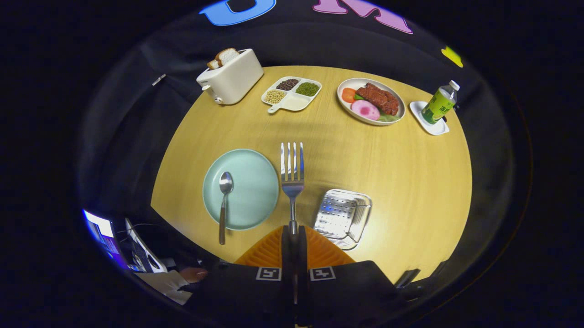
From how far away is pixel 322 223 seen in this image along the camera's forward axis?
0.868 ft

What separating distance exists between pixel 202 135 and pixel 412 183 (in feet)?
2.04

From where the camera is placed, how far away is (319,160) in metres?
0.33

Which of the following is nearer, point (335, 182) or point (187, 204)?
point (335, 182)

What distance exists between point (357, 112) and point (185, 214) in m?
0.58

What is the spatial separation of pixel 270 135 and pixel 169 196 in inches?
16.67

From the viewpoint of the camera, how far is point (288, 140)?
0.35 metres

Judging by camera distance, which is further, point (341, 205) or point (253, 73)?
point (253, 73)

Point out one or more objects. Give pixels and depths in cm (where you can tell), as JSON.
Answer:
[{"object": "fork", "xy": [292, 175]}, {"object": "wire cutlery holder", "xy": [342, 218]}, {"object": "spoon", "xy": [224, 201], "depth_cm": 31.1}, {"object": "plate", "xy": [255, 192], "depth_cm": 32.1}, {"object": "worktop", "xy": [401, 172], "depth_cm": 28.3}]

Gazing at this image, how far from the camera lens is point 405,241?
0.23 m

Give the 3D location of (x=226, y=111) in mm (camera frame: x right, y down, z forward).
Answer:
(-234, -230, 436)

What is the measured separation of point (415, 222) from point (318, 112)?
1.327ft

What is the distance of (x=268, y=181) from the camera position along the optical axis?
32.1 cm

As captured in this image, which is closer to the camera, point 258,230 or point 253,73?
point 258,230

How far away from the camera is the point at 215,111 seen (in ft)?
1.47

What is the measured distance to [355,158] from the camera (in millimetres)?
313

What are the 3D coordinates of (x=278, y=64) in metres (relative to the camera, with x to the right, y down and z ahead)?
(-0.076, -0.554, 0.514)

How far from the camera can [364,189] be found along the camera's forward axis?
288 mm
